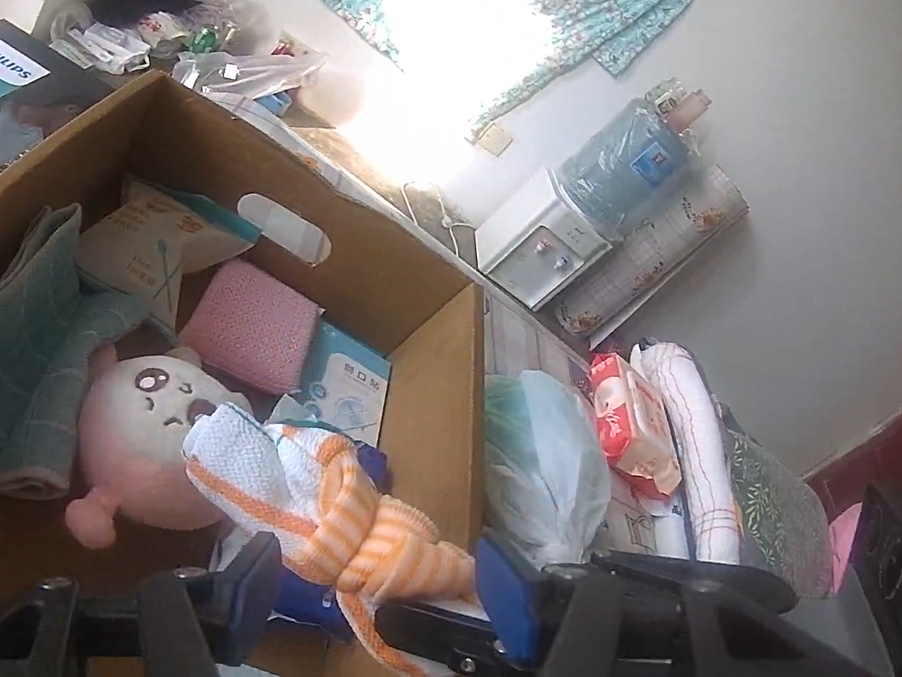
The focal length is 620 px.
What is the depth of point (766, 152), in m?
1.677
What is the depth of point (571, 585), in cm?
9.8
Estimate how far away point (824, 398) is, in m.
2.356
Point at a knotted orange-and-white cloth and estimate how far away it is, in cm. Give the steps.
Pixel: (298, 485)
Opposite edges: (298, 575), (378, 491)
Span in pixels = √((378 - 298)² + (575 - 491)²) = 116 px
Physical span ≈ 3.8 cm
Distance = focal length · physical span / span in pixels = 620 · 3.8 / 116 = 20.3 cm
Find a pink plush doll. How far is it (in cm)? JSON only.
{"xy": [137, 410], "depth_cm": 27.2}
